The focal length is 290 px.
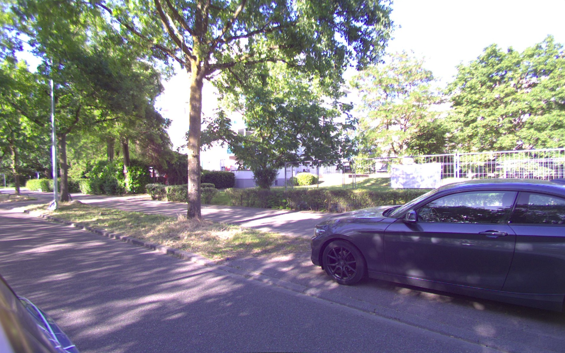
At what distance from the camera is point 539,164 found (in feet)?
60.2

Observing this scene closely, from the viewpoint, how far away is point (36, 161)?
63481mm

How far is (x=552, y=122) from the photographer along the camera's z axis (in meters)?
18.5

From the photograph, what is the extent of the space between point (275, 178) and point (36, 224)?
1082 centimetres

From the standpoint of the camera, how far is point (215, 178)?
94.1ft

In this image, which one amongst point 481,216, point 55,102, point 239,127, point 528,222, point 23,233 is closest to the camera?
point 528,222

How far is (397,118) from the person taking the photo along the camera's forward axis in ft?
95.3

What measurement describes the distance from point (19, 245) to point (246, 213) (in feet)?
23.0

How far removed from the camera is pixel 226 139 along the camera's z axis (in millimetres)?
19190

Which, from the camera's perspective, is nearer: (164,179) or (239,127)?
(164,179)

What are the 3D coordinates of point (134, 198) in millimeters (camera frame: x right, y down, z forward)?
(-10655, 1672, 21826)

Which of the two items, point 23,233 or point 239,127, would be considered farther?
point 239,127

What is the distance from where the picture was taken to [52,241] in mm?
7647

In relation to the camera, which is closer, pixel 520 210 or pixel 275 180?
pixel 520 210

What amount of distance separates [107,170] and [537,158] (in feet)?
108

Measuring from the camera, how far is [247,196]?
47.3 ft

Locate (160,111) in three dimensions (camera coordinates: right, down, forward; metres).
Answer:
(-8.19, -4.33, 20.50)

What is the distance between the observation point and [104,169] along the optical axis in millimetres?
25993

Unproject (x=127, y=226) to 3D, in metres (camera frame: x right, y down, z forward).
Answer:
(-4.84, 1.61, 9.43)

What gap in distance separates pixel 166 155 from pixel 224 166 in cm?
1198

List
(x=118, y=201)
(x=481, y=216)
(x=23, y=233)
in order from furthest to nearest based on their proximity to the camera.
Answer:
(x=118, y=201) > (x=23, y=233) > (x=481, y=216)

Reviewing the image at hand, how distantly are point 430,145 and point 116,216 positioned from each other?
25.9 meters

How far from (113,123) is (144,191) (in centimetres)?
710
